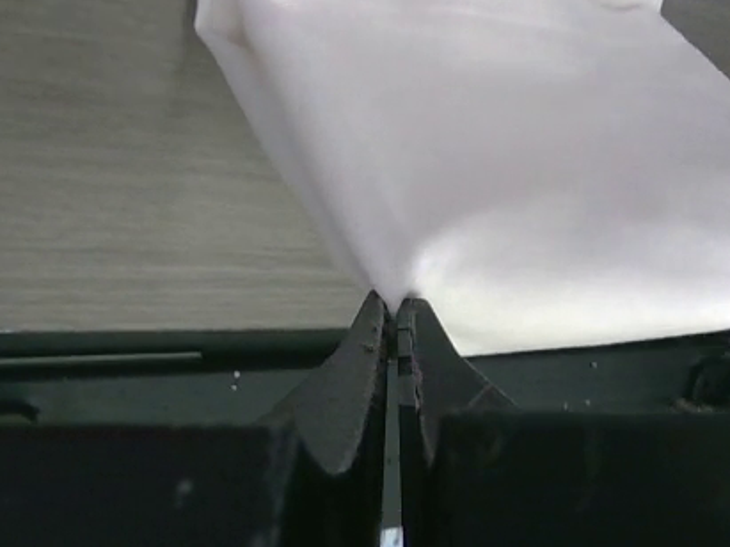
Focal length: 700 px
Question: What's the distance to the grey wood-grain worktop at <23, 68> from the camera position in meters? No need to be exact.
Answer: 0.26 m

Question: What is the distance between the camera and the point at <18, 102> in meters? No need to be exact.
Answer: 0.27 m

Question: I'm trying to tell which is farther from the camera, the point at <611, 245> or the point at <139, 320>.
Answer: the point at <139, 320>

Question: Let me know the depth of the point at <199, 126>. [meters] No need to be exact.
Answer: 0.30 m

Question: How much is the distance from the point at <196, 155> to the grey wood-grain worktop at <23, 68> in meters? No need to be exact.
Answer: 0.07 m

